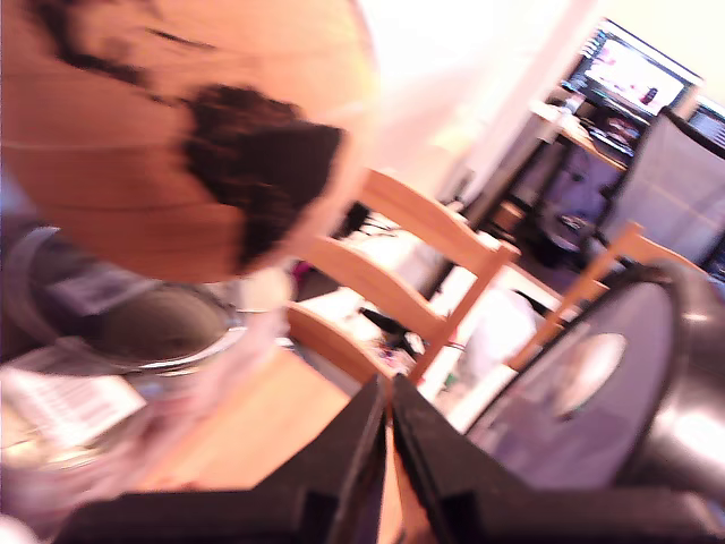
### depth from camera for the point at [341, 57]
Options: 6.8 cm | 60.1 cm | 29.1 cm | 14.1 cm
29.1 cm

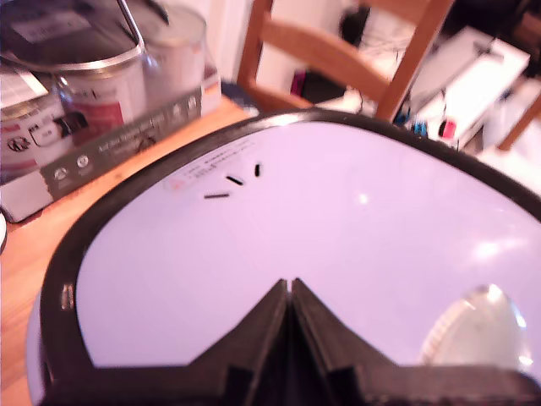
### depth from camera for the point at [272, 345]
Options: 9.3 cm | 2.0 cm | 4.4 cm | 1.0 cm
9.3 cm

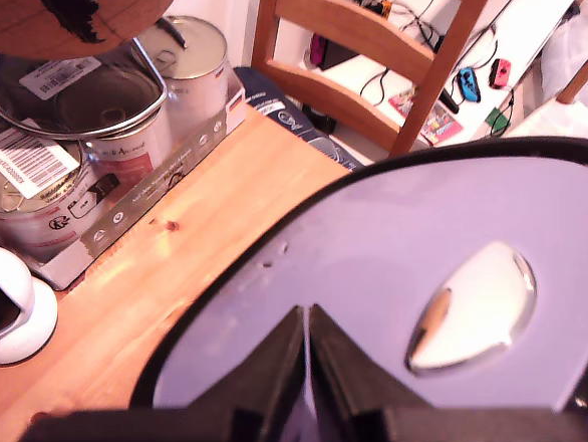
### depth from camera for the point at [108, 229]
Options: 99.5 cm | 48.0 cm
48.0 cm

